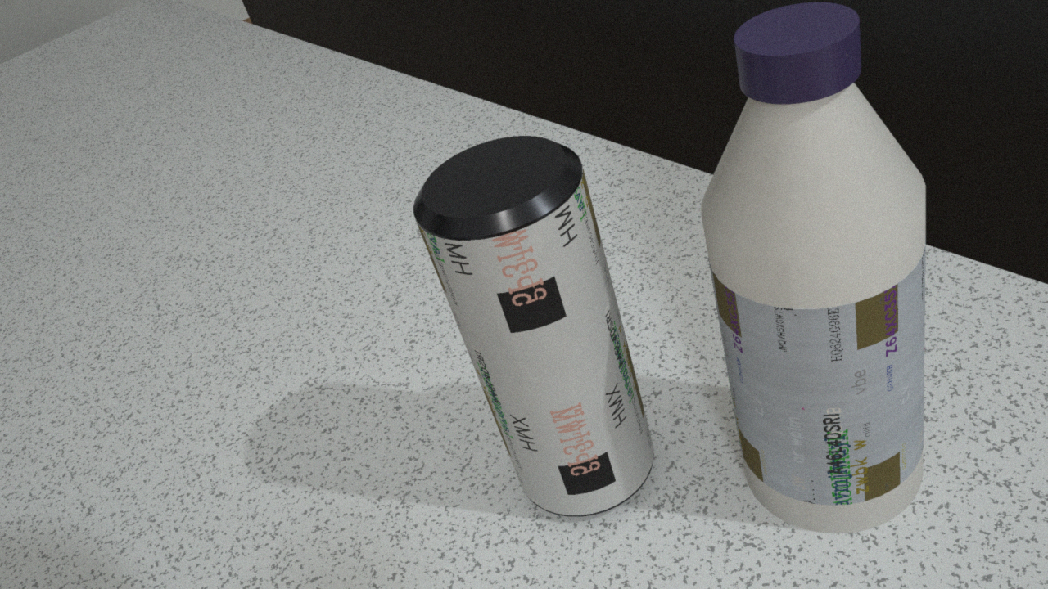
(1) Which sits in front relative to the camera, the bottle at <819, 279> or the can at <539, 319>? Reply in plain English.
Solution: Of the bottle at <819, 279> and the can at <539, 319>, the one in front from the camera's view is the bottle.
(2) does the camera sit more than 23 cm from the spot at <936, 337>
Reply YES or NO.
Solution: YES
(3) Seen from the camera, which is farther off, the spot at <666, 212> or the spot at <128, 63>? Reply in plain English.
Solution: Measured from the camera, the farther of the spot at <666, 212> and the spot at <128, 63> is the spot at <128, 63>.
